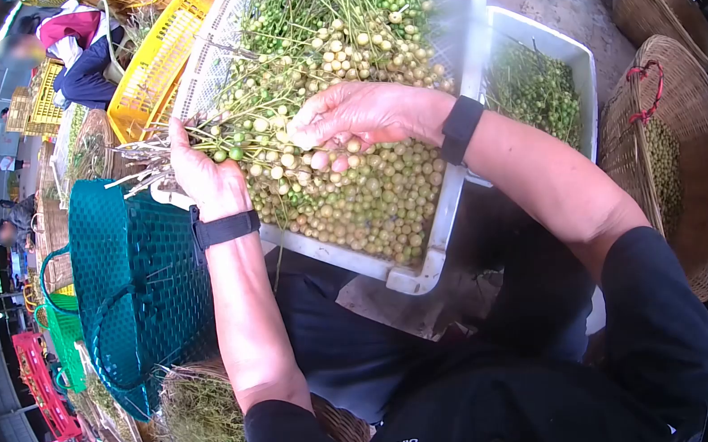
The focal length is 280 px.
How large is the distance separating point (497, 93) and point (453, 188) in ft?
0.931

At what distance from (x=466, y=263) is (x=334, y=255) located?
1.363 feet

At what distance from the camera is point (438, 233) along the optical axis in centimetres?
33.6

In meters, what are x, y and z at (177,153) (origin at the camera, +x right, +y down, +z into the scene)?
(-0.180, -0.069, 0.234)

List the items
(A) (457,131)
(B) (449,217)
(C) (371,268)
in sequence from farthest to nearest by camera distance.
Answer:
(C) (371,268) → (B) (449,217) → (A) (457,131)

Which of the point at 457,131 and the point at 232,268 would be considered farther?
the point at 232,268

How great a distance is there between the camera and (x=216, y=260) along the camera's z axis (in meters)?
0.246

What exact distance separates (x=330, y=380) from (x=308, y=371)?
0.034 metres

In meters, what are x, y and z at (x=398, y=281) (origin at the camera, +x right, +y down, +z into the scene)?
(0.055, 0.075, 0.331)

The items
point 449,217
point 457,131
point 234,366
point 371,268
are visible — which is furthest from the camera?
point 371,268

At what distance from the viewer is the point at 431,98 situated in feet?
0.701

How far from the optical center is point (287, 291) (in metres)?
0.347

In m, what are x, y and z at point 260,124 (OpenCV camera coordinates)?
(-0.103, -0.107, 0.279)

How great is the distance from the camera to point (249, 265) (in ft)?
0.849

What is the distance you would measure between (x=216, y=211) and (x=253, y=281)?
0.255 ft

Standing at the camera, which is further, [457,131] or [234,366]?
[234,366]

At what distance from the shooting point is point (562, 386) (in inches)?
10.52

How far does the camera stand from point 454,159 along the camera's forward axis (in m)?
0.236

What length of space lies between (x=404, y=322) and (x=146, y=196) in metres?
0.698

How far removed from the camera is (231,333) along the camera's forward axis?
0.248m

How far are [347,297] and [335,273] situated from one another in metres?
0.296

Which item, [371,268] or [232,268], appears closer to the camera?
[232,268]

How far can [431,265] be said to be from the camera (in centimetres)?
31.7
